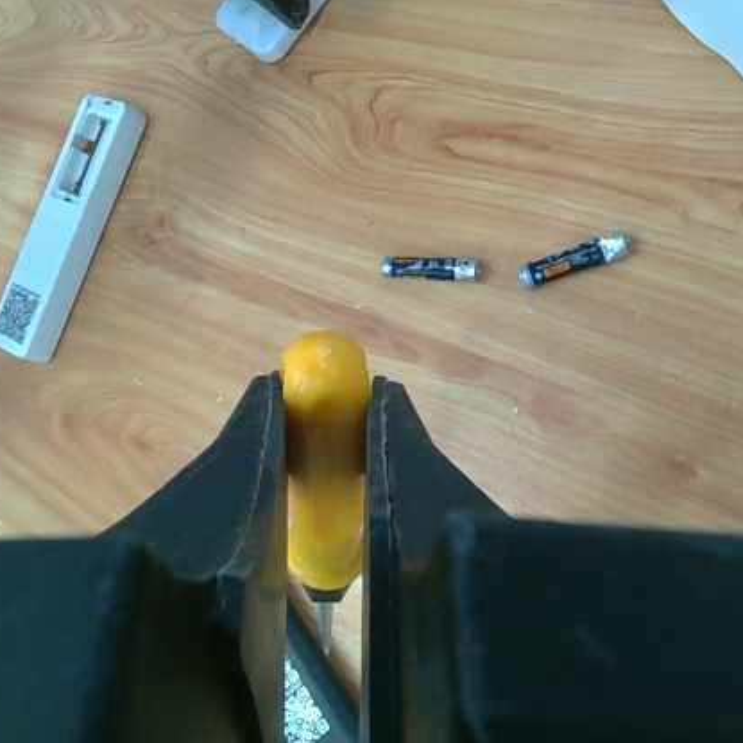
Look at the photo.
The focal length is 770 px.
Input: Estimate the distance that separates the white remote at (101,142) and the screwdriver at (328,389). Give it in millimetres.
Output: About 341 millimetres
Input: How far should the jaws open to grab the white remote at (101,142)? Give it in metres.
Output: About 0.039 metres
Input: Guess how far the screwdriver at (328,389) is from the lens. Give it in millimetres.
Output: About 125 millimetres
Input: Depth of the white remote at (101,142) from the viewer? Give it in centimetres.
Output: About 42.5 centimetres
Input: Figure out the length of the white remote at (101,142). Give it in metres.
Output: About 0.147 metres
